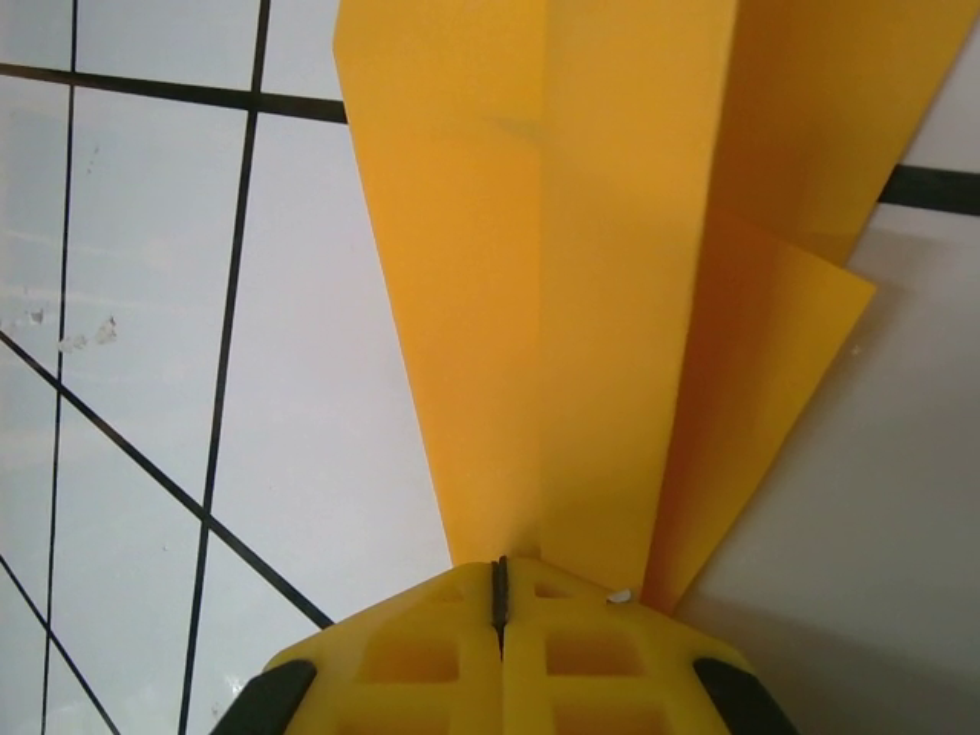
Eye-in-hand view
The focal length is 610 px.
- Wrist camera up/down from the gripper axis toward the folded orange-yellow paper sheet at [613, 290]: up
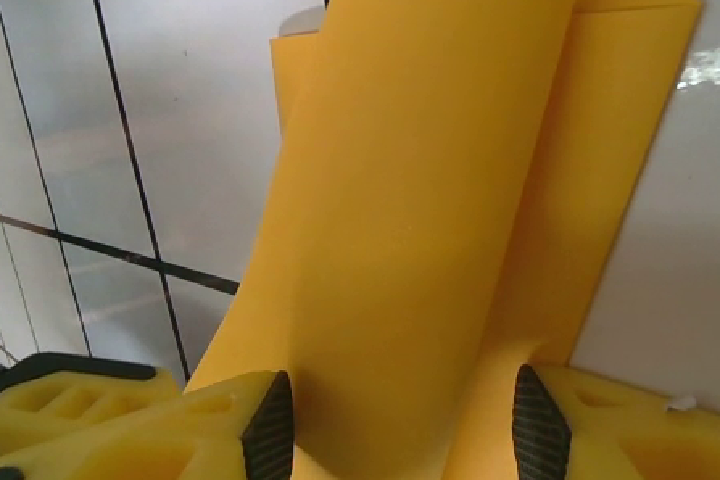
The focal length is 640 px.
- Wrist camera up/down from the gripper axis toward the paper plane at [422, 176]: up
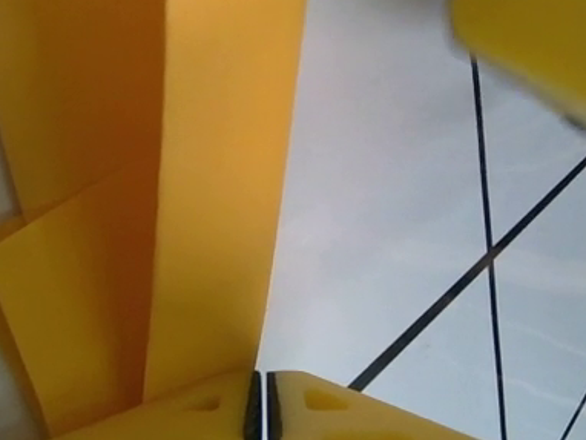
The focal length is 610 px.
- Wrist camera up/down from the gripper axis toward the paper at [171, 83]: up
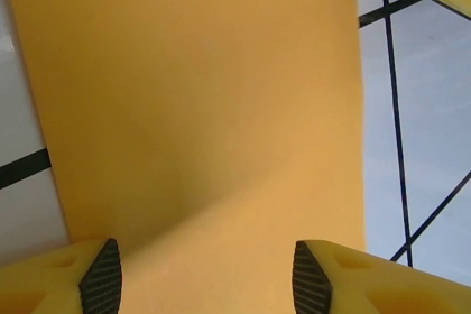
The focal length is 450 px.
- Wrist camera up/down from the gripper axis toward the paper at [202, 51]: up
